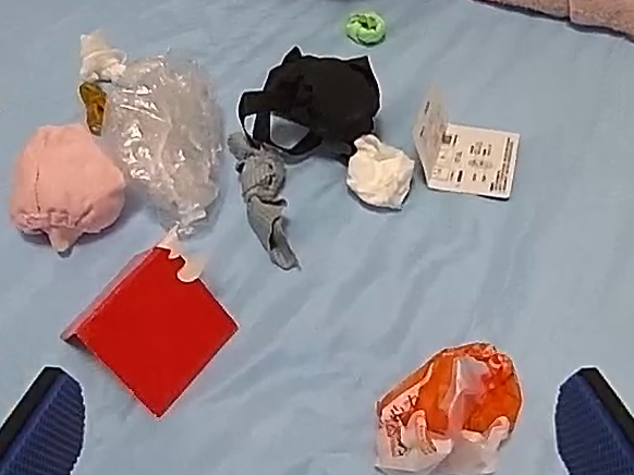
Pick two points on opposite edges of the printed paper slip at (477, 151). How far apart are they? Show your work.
Physical size ≈ 9.4 cm
Endpoints: (414, 139), (516, 159)
Size in pixels = √((516 − 414)² + (159 − 139)²) = 104 px
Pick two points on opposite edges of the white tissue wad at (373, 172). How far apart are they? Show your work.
Physical size ≈ 5.4 cm
Endpoints: (348, 162), (411, 187)
Size in pixels = √((411 − 348)² + (187 − 162)²) = 68 px
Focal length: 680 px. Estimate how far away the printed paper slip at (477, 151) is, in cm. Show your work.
Distance = focal length × physical size ÷ size in pixels = 680 × 9.4 ÷ 104 = 61.5 cm
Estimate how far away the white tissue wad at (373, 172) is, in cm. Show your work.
Distance = focal length × physical size ÷ size in pixels = 680 × 5.4 ÷ 68 = 54.0 cm
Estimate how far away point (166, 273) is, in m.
0.43
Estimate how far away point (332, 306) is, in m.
0.48
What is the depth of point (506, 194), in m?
0.55
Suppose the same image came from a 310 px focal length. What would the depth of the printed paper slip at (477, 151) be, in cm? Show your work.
Distance = focal length × physical size ÷ size in pixels = 310 × 9.4 ÷ 104 = 28.0 cm
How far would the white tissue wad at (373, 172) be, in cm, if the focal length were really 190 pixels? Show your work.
Distance = focal length × physical size ÷ size in pixels = 190 × 5.4 ÷ 68 = 15.1 cm
